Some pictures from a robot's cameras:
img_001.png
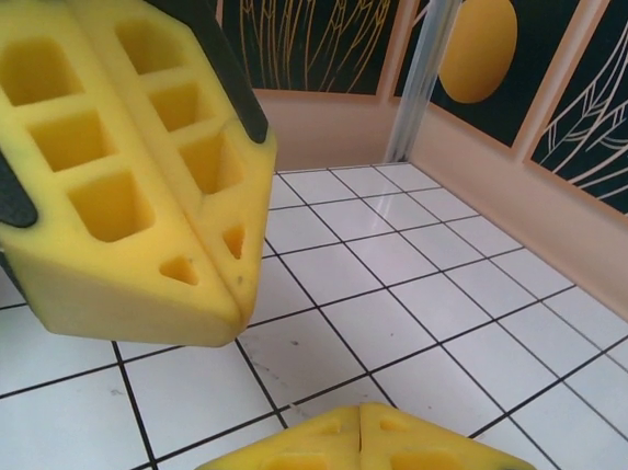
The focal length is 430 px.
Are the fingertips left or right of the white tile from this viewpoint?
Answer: Right
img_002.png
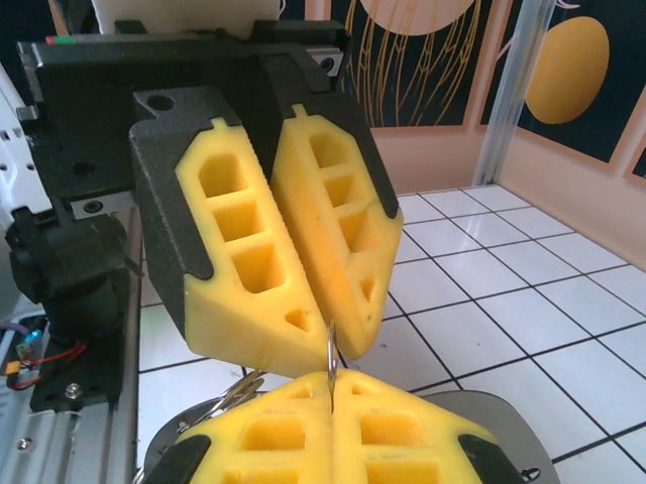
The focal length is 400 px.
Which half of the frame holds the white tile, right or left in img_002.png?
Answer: Right
